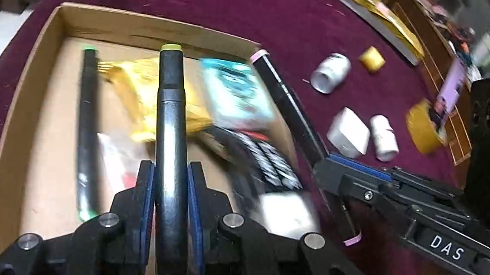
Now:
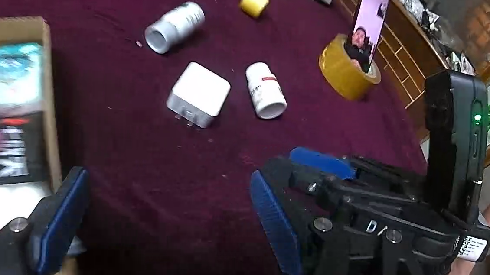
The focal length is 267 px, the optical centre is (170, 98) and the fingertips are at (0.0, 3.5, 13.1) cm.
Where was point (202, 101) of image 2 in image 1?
[356, 141]
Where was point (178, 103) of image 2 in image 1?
[340, 139]
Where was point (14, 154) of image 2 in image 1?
[284, 168]
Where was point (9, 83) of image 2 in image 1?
[245, 100]
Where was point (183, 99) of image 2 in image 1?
[346, 137]
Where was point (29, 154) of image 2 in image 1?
[291, 170]
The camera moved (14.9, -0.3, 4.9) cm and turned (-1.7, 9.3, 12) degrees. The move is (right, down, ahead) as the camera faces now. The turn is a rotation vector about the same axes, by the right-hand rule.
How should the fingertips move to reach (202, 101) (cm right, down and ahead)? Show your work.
Match in image 1: (356, 141)
Lens distortion: too large to triangulate
Depth by eye ~ 23.8 cm
Right of the camera = (x - centre x) * depth / focal length = (202 - 170) * 23.8 / 267 = 2.9 cm
Down from the camera = (y - centre y) * depth / focal length = (101 - 98) * 23.8 / 267 = 0.3 cm
From the fingertips = (right, down, depth) - fingertips = (2.9, 0.3, 23.8) - (0.0, 3.5, 13.1) = (2.9, -3.2, 10.7) cm
Between the fingers? no
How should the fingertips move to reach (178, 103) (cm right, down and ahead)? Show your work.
Match in image 1: (340, 139)
Lens distortion: too large to triangulate
Depth by eye ~ 24.1 cm
Right of the camera = (x - centre x) * depth / focal length = (178 - 170) * 24.1 / 267 = 0.7 cm
Down from the camera = (y - centre y) * depth / focal length = (103 - 98) * 24.1 / 267 = 0.5 cm
From the fingertips = (right, down, depth) - fingertips = (0.7, 0.5, 24.1) - (0.0, 3.5, 13.1) = (0.7, -3.0, 11.0) cm
Between the fingers? no
